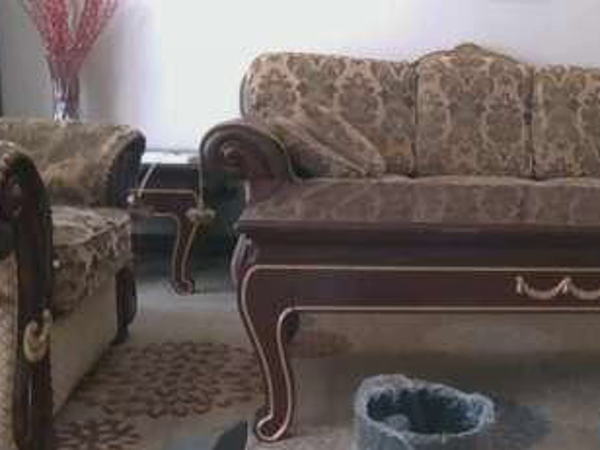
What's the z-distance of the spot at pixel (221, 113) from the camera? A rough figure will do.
roughly 371 centimeters

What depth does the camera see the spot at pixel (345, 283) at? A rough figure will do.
roughly 169 centimeters

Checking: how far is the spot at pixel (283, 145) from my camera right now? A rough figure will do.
roughly 293 centimeters

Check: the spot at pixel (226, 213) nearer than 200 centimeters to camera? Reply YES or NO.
NO

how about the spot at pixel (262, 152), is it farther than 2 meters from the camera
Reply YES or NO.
YES

